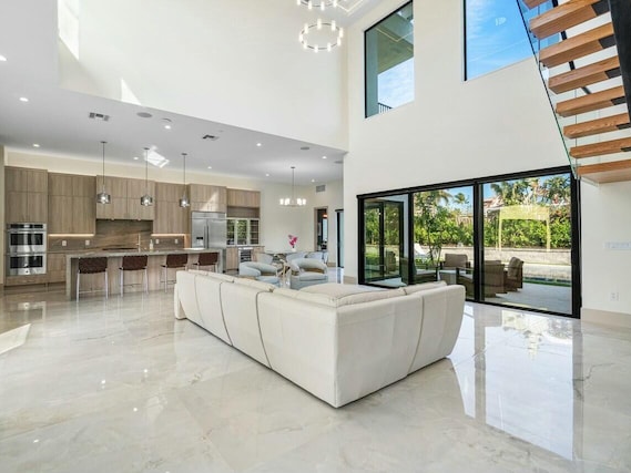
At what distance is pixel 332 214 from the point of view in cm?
1270

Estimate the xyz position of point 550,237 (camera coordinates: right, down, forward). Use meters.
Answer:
(3.62, 0.02, 5.36)

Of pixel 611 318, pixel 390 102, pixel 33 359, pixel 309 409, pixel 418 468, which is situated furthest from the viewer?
pixel 390 102

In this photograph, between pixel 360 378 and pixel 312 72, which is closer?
pixel 360 378

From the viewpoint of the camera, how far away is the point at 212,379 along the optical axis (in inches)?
114

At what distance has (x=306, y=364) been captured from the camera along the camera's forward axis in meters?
2.58

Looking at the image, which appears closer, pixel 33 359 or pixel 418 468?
pixel 418 468

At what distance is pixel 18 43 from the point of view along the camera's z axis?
137 inches

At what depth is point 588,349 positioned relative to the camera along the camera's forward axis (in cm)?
379

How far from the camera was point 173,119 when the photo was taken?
5883 millimetres

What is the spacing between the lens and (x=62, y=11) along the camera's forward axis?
4478mm

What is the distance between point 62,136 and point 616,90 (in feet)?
29.0

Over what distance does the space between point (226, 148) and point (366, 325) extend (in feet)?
21.6

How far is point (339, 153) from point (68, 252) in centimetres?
748

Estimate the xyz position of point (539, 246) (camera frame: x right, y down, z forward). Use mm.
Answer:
(3519, 158, 5464)

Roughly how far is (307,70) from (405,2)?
244 cm

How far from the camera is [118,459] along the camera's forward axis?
183 cm

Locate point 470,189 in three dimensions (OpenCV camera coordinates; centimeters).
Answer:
(281, -85, 625)

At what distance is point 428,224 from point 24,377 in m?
6.54

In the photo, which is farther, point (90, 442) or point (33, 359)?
point (33, 359)

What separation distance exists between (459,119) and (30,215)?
9.71 m

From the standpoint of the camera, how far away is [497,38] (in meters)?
5.94

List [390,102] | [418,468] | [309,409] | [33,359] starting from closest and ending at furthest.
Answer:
[418,468] < [309,409] < [33,359] < [390,102]
